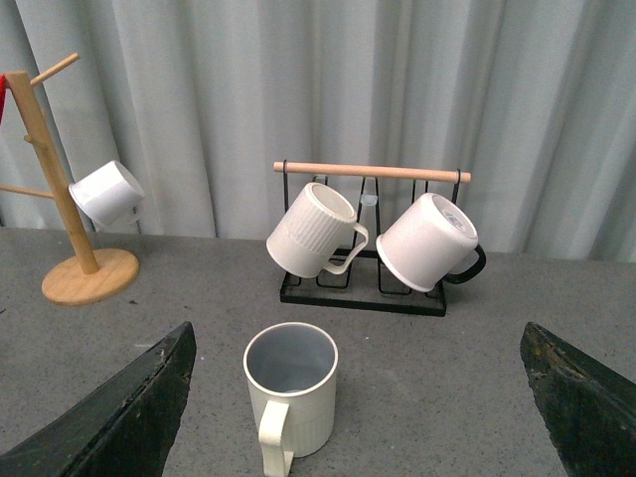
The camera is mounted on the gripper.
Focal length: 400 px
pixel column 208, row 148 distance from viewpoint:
63.3 cm
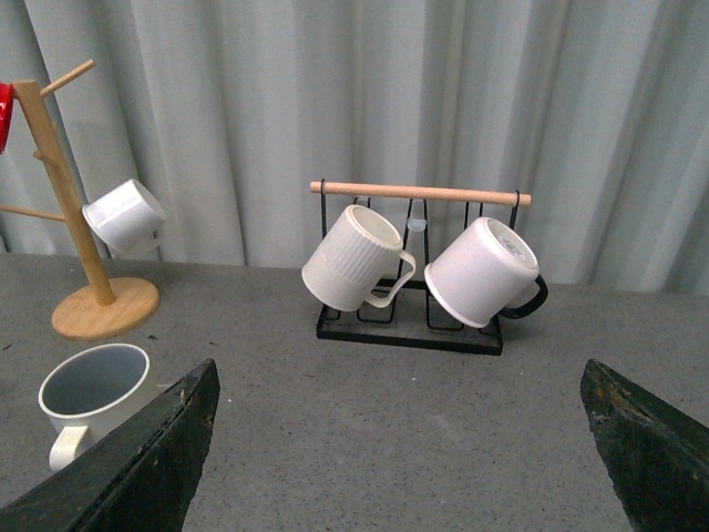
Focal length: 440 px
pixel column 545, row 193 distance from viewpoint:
62.8 cm
